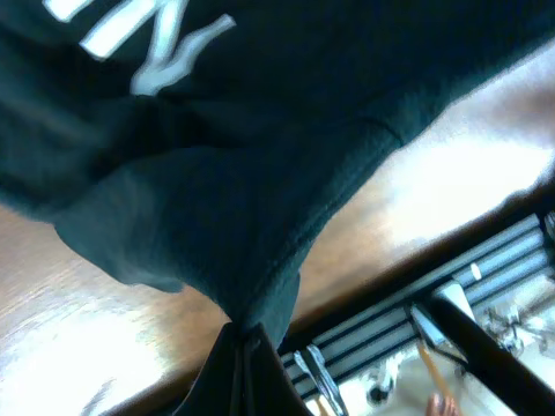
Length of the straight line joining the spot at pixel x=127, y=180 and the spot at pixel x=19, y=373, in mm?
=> approx 201 millimetres
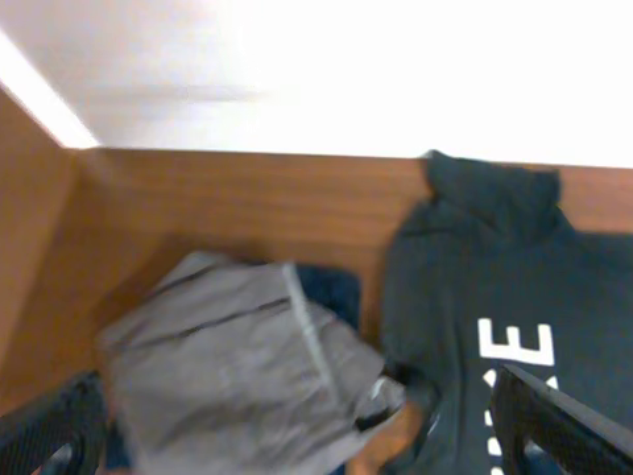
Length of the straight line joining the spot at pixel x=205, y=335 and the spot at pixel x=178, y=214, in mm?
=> approx 237 millimetres
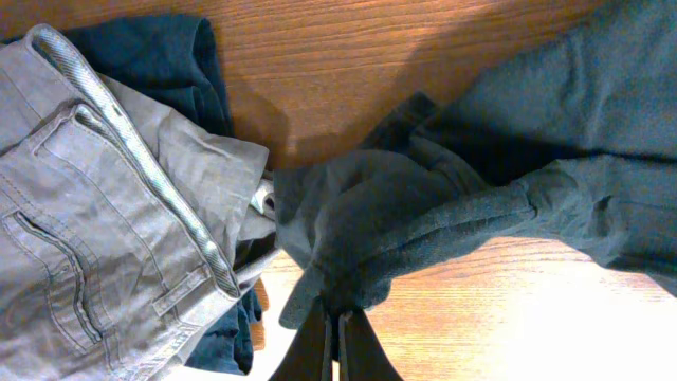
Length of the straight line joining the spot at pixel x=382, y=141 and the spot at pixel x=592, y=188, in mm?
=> approx 141 millimetres
